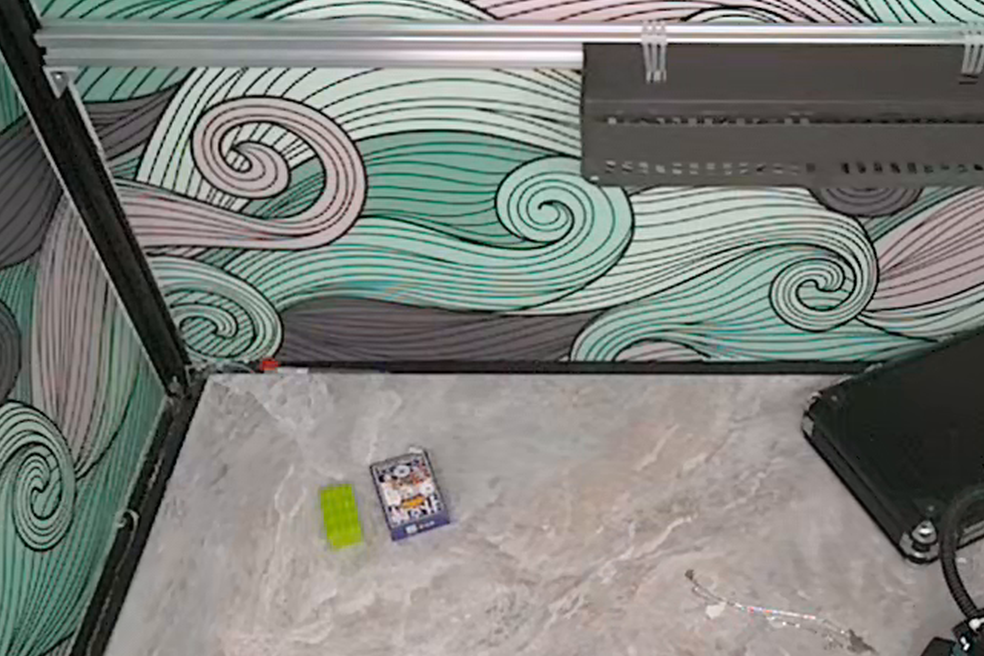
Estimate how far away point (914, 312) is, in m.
1.231
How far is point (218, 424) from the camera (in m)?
1.184
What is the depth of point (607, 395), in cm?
122.0
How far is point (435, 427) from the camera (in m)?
1.186
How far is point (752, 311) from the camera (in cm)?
123.0
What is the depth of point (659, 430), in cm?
118.1
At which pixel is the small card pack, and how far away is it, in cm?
(410, 493), 110.4 cm
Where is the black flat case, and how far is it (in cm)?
(974, 418), 112.2 cm
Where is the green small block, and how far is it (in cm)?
(343, 520), 108.7 cm
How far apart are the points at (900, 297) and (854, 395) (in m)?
0.152
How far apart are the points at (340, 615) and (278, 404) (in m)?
0.287
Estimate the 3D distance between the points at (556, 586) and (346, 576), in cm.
20.0
